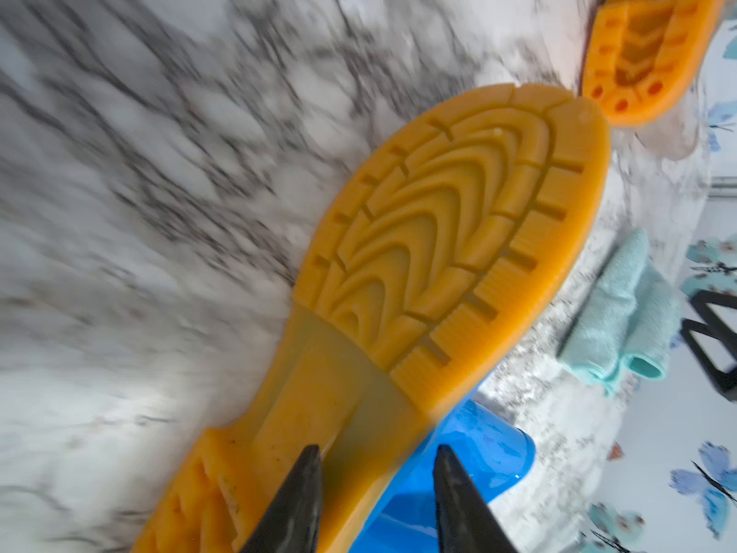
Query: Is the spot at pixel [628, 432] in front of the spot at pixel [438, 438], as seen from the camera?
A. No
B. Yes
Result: A
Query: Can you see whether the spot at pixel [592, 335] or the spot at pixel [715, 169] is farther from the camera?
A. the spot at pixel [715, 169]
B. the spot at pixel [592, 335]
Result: A
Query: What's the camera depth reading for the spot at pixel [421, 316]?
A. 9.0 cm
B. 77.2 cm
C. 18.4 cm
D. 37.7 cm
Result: A
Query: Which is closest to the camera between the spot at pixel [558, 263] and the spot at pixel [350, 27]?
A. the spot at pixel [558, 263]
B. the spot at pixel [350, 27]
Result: A
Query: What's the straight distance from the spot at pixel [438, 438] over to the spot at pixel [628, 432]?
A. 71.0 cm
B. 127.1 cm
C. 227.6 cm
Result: A
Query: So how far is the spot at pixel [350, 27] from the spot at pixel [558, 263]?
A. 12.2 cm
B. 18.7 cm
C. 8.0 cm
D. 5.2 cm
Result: A
